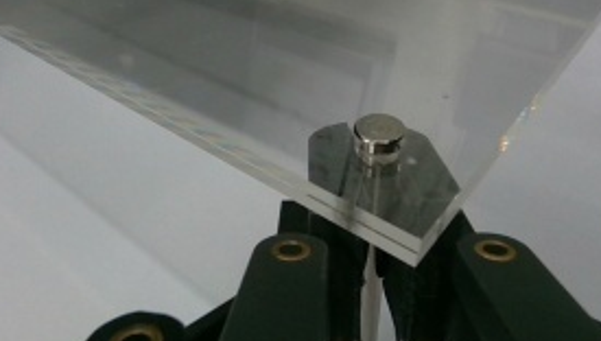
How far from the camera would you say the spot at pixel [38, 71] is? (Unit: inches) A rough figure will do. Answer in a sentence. The camera is separated from the spot at pixel [38, 71] by 10 in.
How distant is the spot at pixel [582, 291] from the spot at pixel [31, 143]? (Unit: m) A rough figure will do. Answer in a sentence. The spot at pixel [582, 291] lies at a distance from the spot at pixel [31, 143] of about 0.22 m.
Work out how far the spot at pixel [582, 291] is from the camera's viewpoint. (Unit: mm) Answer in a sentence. From where the picture was taken, the spot at pixel [582, 291] is about 121 mm away.
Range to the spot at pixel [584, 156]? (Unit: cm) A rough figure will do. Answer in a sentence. The z-distance from the camera to the spot at pixel [584, 156] is 14 cm.
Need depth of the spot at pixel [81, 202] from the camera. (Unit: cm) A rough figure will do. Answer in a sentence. The z-distance from the camera to the spot at pixel [81, 202] is 18 cm.
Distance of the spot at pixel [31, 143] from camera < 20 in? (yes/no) Yes
